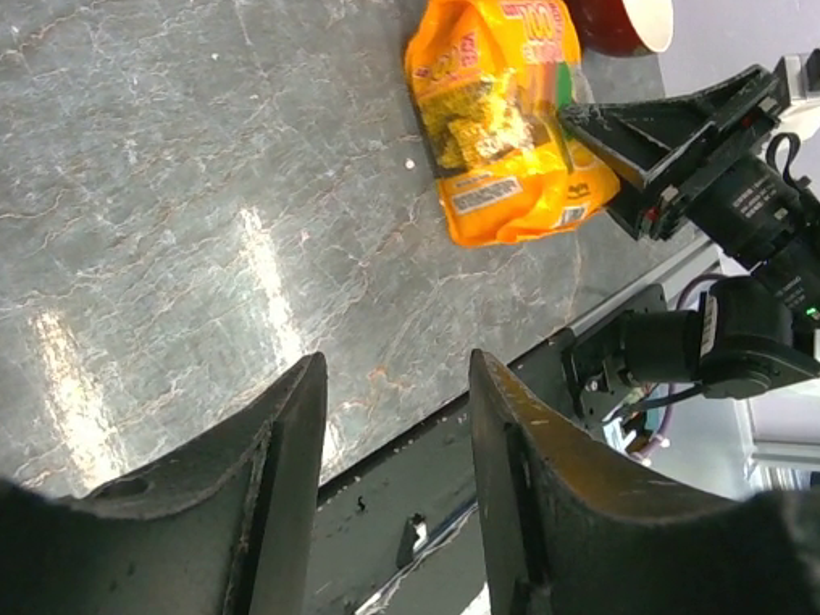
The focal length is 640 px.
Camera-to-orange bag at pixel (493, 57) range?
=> I'd say 365 mm.
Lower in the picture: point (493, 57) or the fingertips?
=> In the picture, the fingertips appear lower than point (493, 57).
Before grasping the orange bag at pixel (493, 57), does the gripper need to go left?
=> Nope.
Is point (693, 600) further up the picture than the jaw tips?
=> Nope.
